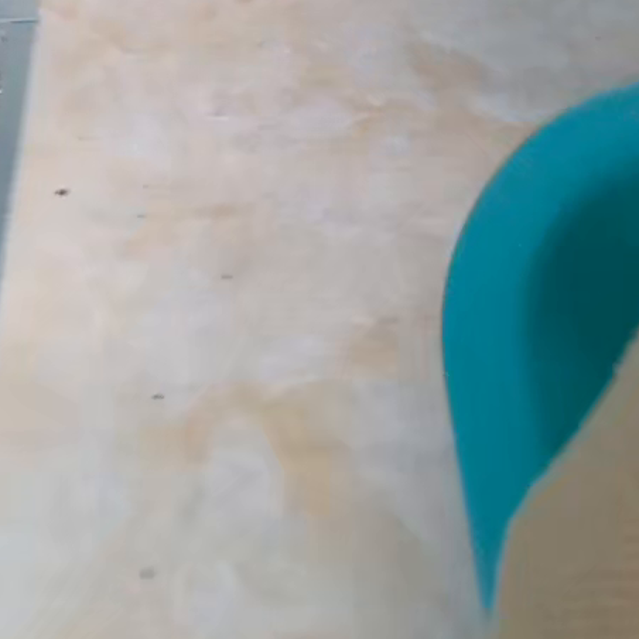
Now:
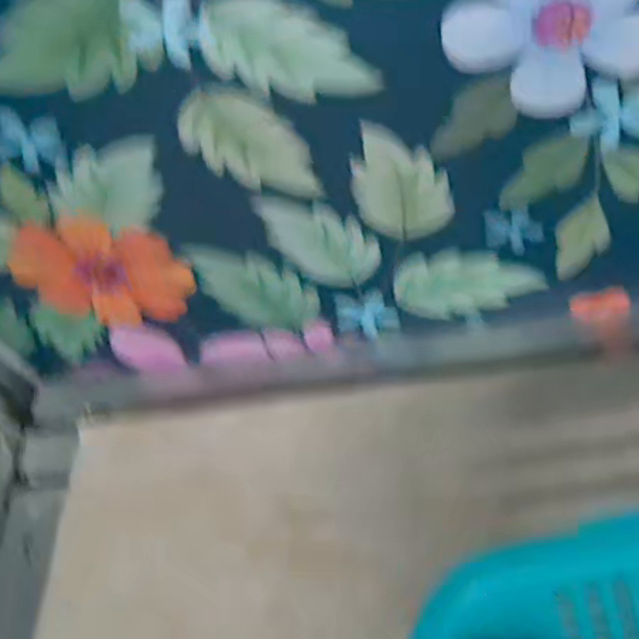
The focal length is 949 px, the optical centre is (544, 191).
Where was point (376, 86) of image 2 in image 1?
out of view
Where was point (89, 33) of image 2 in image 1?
out of view
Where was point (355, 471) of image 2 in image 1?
[538, 2]
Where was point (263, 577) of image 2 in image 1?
[384, 163]
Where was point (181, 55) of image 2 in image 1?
out of view
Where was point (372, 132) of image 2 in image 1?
out of view
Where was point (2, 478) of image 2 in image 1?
out of view
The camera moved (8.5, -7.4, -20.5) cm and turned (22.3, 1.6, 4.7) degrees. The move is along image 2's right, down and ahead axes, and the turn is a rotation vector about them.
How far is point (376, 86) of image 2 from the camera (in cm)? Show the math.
In image 1: out of view, so can't triangulate
Estimated depth ~ 39.0 cm
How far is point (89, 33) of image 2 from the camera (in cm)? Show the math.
In image 1: out of view, so can't triangulate
Estimated depth ~ 36.2 cm
